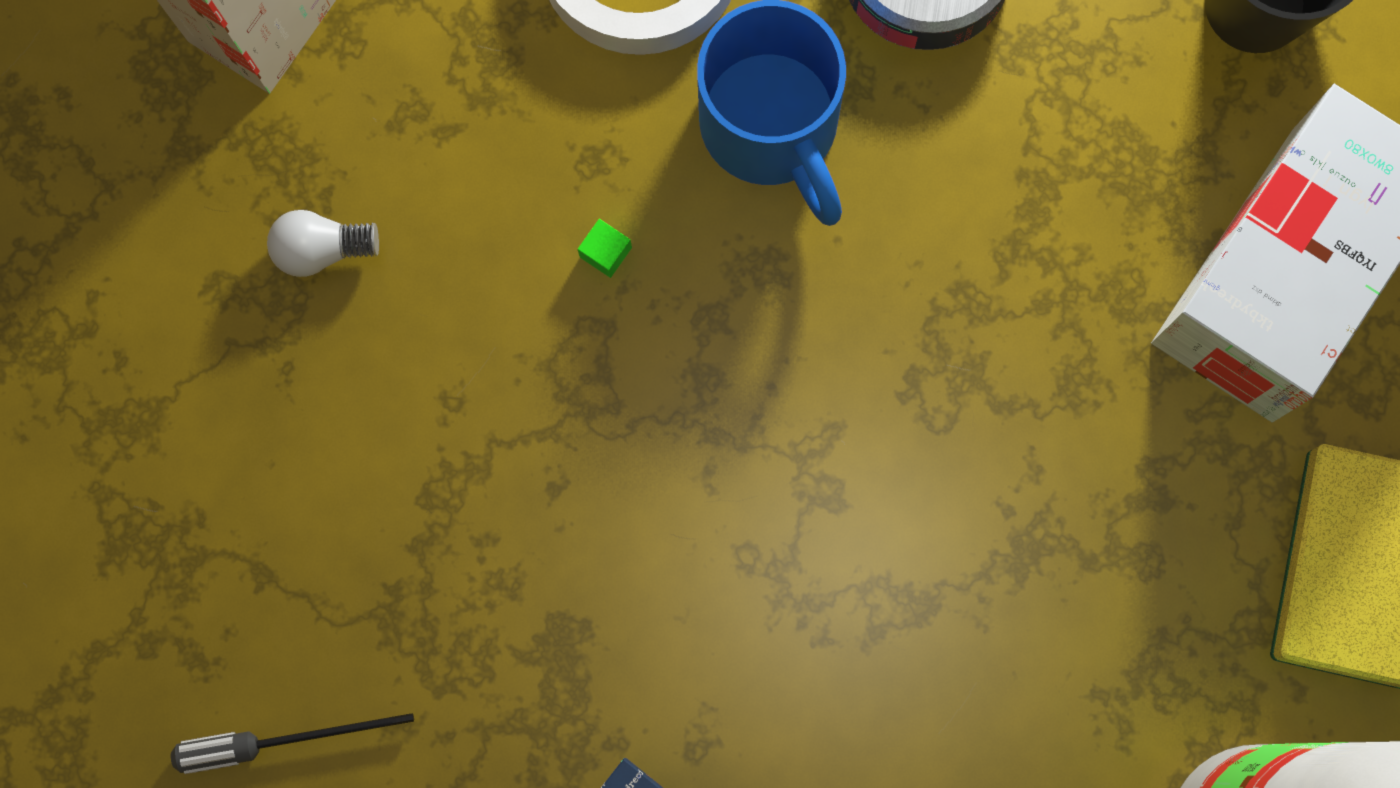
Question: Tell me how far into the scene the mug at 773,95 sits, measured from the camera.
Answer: 108.2 centimetres

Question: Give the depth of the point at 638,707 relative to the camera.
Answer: 103.7 centimetres

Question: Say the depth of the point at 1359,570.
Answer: 101.9 centimetres

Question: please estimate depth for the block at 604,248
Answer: 105.5 centimetres

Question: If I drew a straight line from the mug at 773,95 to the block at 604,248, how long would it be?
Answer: 11.7 centimetres

